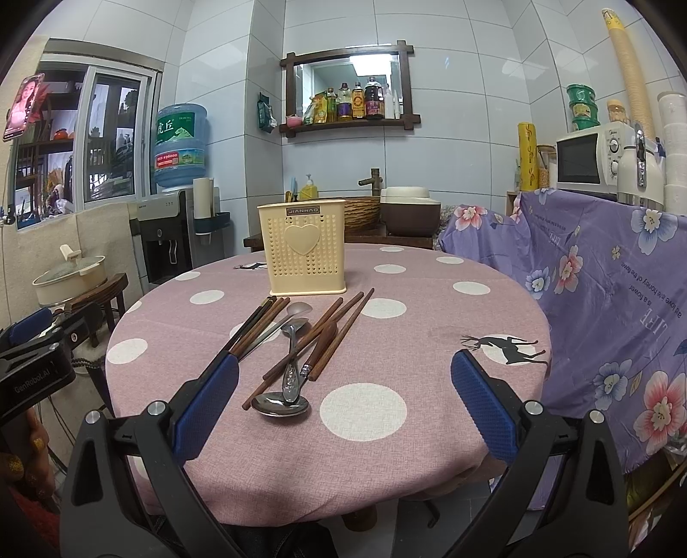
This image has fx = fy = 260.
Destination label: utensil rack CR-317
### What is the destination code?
The destination code is CR-317.

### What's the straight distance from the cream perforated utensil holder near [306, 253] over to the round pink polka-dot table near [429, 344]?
About 241mm, straight-line.

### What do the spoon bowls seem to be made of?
They seem to be made of shiny metal.

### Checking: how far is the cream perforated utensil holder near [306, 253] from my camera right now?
I'd say 426mm.

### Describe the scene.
A round table with a pink, white-dotted cloth stands in a tiled room, with chopsticks, spoons and a cream perforated container on it. A gripper with blue pads reaches in from the bottom. Around the table are a window, a wall mirror with bottles on its shelf, a water dispenser and a microwave.

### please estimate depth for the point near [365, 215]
Around 1061mm.

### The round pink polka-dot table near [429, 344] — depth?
Estimated at 286mm.

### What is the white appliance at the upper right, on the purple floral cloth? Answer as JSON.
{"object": "microwave"}

